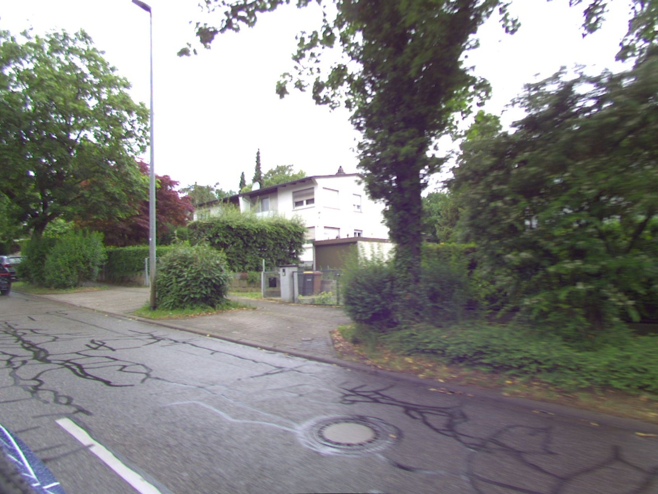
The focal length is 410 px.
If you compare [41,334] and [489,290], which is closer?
[489,290]

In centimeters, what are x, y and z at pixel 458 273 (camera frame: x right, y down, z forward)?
(214, 42, 672)

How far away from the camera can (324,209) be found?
2687 centimetres

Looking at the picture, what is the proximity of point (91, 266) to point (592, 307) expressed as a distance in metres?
19.9

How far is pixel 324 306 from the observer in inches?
497

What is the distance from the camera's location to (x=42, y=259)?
2044cm

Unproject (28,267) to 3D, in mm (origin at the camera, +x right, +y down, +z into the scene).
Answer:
(-14508, 962, 20344)

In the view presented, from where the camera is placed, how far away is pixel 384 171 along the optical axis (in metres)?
6.85

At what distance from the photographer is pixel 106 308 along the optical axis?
1371 cm

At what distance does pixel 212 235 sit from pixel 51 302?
20.6 ft

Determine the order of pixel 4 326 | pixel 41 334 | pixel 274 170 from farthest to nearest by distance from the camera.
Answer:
pixel 274 170, pixel 4 326, pixel 41 334

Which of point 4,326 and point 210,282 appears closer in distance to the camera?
point 4,326

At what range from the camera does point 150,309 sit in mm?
11845

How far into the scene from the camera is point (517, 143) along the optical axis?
540 cm

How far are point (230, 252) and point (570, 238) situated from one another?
1475 cm

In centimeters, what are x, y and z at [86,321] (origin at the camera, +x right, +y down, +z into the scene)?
(-622, 185, 1076)

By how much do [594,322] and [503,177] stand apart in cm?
214

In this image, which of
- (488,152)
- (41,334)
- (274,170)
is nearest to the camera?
(488,152)

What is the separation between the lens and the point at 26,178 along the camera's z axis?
2023cm

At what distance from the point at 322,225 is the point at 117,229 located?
11.9 meters

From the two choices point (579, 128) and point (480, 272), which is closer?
point (579, 128)

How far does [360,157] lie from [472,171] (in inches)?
74.0

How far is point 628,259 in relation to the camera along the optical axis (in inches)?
194
